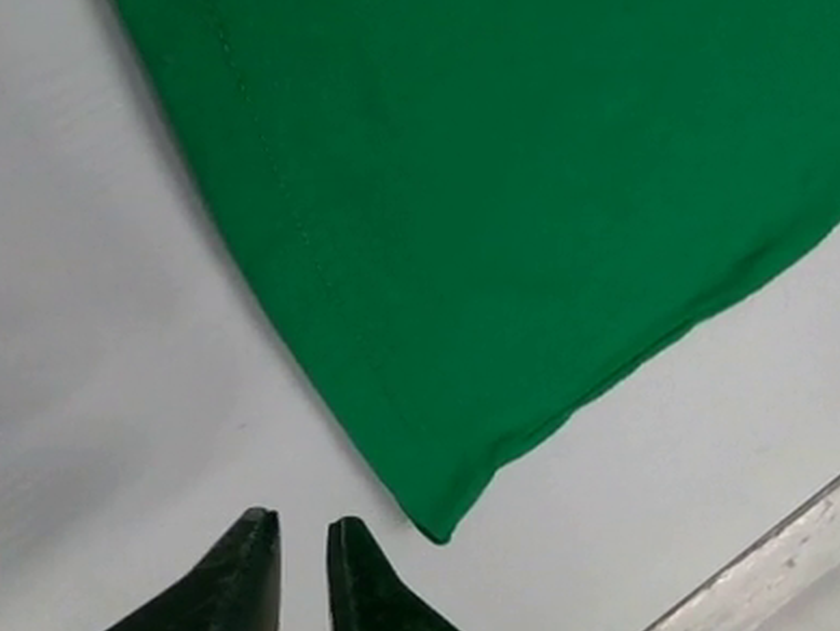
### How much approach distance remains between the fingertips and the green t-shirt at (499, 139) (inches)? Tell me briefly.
Close to 3.4 inches.

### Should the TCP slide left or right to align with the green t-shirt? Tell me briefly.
Right, as far as I can tell.

